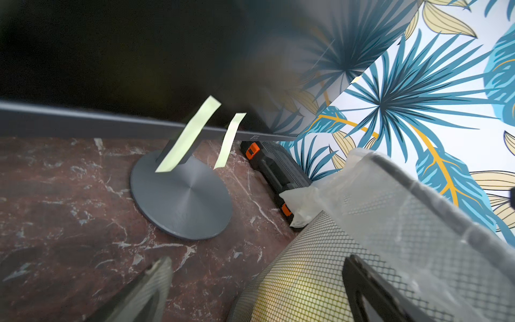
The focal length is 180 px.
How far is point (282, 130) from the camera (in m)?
0.341
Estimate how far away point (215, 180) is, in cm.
42.2
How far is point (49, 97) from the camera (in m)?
0.075
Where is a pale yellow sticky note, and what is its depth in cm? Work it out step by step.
Position in the image: (192, 130)
Opposite edges: (162, 172), (215, 98)
Span in the image = sqrt((215 - 162)**2 + (172 - 98)**2) = 91 px
True span ~ 7.5 cm
Distance = focal length * true span / span in the image = 180 * 7.5 / 91 = 14.8 cm
